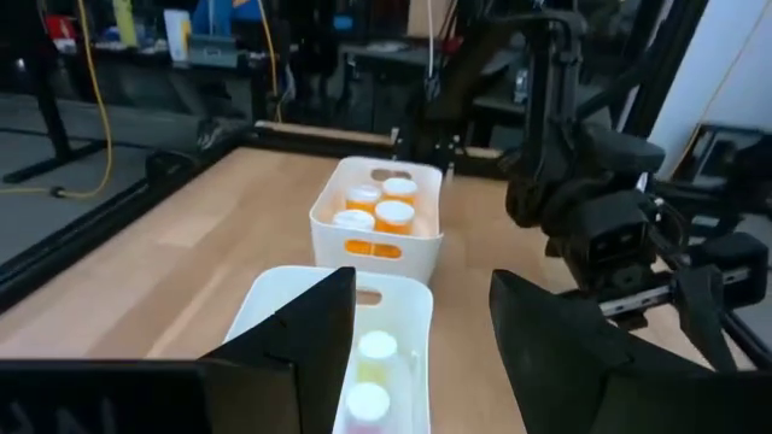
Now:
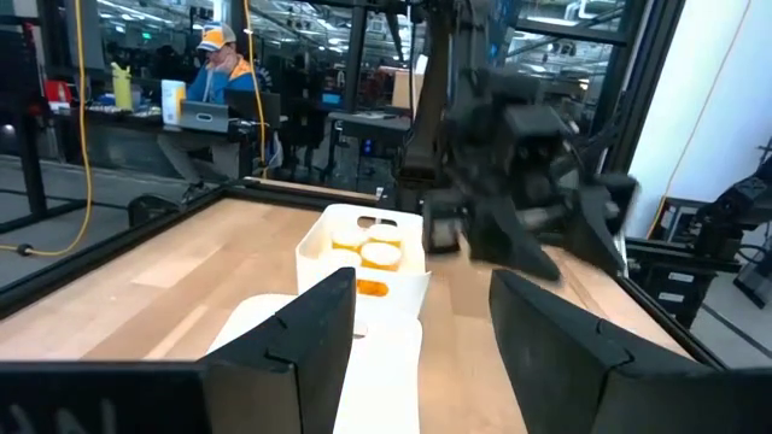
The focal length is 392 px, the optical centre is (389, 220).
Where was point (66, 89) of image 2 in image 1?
[69, 25]
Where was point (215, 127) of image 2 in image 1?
[224, 62]
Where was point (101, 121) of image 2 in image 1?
[109, 57]
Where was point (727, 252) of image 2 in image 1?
[760, 195]
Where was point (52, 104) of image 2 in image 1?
[57, 42]
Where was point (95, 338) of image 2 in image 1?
[127, 302]
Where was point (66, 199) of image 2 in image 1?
[88, 139]
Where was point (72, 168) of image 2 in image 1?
[89, 107]
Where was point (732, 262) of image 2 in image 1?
[763, 205]
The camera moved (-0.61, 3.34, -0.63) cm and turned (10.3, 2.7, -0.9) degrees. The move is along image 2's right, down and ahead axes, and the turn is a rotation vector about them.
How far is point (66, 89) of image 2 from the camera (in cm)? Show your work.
Match in image 1: (69, 25)
Lens distortion: small
With the camera's turn undone = (69, 25) rotated by (-10.3, -2.7, 0.9) degrees = (64, 96)
Shift in y = 96 - 89 = 7 px, too small to triangulate
Depth ≈ 212.2 cm
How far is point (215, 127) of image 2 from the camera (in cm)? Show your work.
Match in image 1: (224, 62)
Lens distortion: small
With the camera's turn undone = (224, 62) rotated by (-10.3, -2.7, 0.9) degrees = (213, 134)
Shift in y = 134 - 127 = 7 px, too small to triangulate
Depth ≈ 204.5 cm
